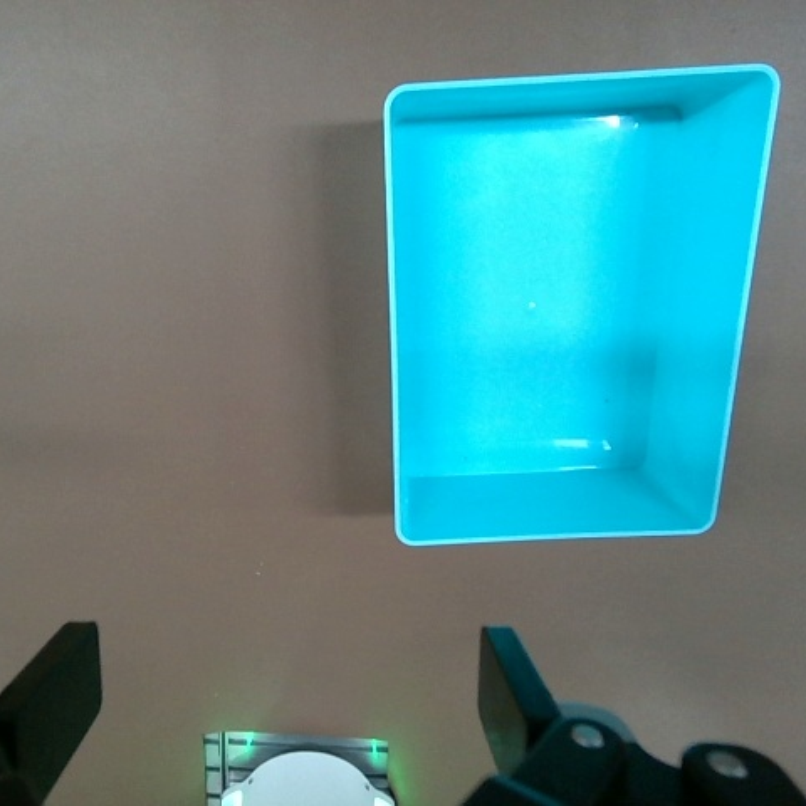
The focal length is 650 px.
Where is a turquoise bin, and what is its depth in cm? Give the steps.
Pixel: (575, 214)
Edges: (391, 310), (745, 300)
Span in the image = sqrt((745 - 391)**2 + (310 - 300)**2) = 354 px
Actual span ~ 25.5 cm
Distance = focal length * actual span / span in the image = 650 * 25.5 / 354 = 46.8 cm
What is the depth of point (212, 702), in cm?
67.4
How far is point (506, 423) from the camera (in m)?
0.574
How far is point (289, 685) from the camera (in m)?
0.666
